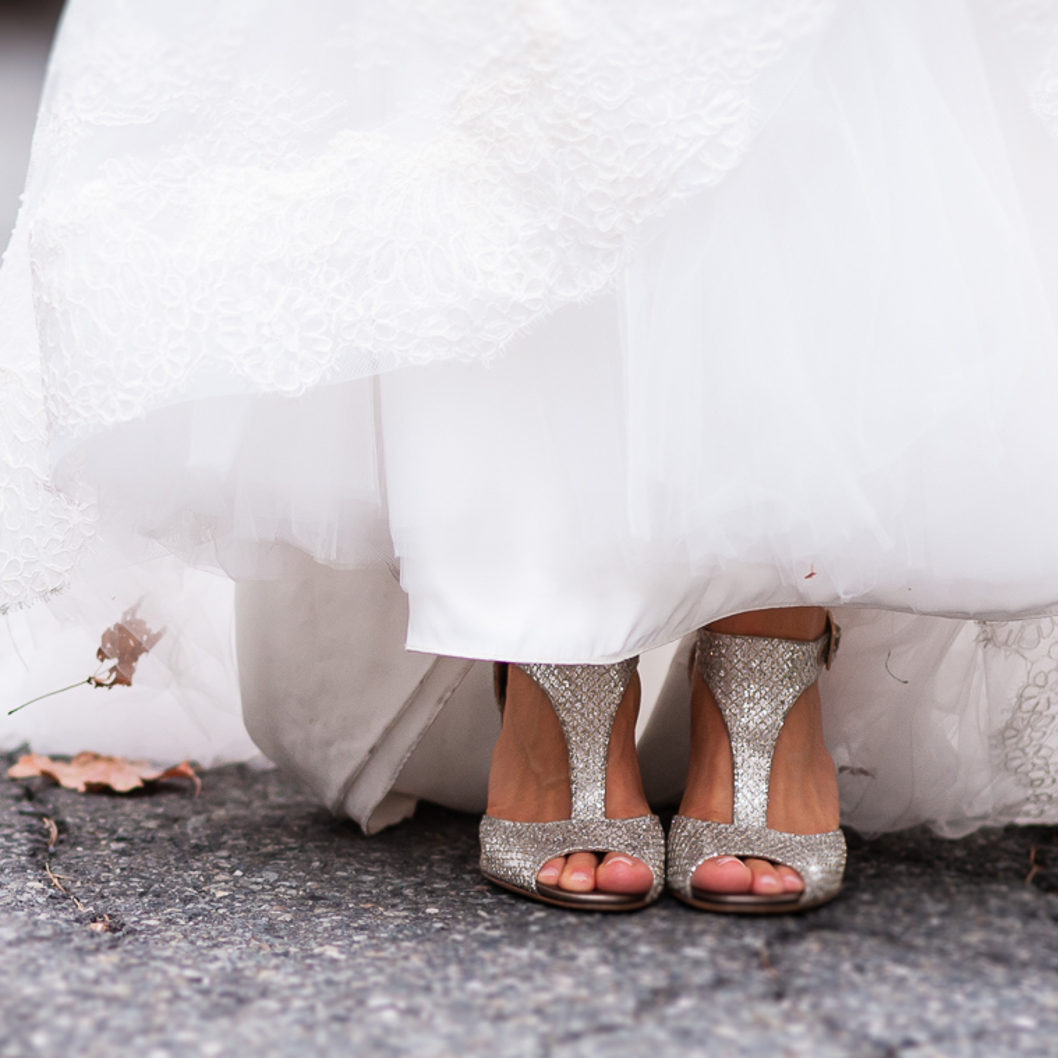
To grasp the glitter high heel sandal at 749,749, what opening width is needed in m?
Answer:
0.08 metres.
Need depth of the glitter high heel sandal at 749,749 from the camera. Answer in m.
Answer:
1.62 metres.
